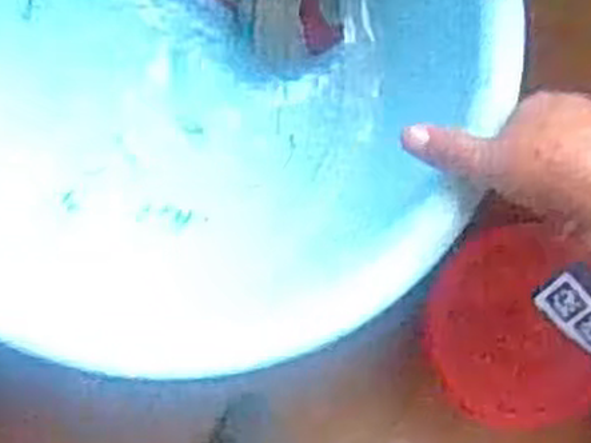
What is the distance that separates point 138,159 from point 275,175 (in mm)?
90

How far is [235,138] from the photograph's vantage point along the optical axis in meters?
0.665

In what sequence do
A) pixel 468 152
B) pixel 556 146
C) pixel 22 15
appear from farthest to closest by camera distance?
pixel 22 15 > pixel 468 152 > pixel 556 146

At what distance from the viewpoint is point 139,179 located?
25.91 inches

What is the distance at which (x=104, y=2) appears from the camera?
25.81 inches

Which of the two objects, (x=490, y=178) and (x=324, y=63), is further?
(x=324, y=63)

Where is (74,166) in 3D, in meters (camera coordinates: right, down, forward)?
(-0.143, -0.036, 0.652)

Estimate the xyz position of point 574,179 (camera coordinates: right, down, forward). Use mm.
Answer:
(125, -19, 468)

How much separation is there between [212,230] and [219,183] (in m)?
0.031

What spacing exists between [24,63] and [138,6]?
0.082 meters

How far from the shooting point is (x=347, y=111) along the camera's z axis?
2.173 feet

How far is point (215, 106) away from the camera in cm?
66.4

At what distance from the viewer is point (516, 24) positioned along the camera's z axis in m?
0.565

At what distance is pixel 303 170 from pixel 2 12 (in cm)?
21.6

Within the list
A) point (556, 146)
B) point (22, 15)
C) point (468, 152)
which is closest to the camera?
point (556, 146)

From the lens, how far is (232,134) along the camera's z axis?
2.183ft

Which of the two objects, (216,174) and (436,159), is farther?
(216,174)

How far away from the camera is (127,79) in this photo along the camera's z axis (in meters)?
0.660

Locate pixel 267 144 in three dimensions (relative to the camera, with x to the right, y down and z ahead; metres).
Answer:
(-0.019, -0.050, 0.668)

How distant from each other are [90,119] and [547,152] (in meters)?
0.305

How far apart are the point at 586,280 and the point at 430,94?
204 millimetres

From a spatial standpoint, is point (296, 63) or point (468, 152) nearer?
point (468, 152)

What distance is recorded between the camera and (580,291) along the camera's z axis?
47.4cm
